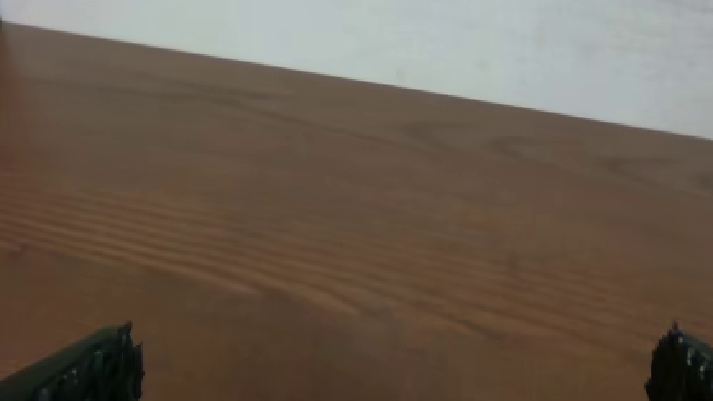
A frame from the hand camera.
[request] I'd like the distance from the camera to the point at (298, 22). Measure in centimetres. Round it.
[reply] 59
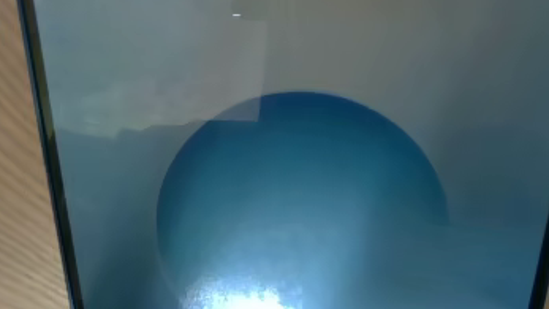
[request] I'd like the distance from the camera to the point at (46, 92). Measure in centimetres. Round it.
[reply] 7
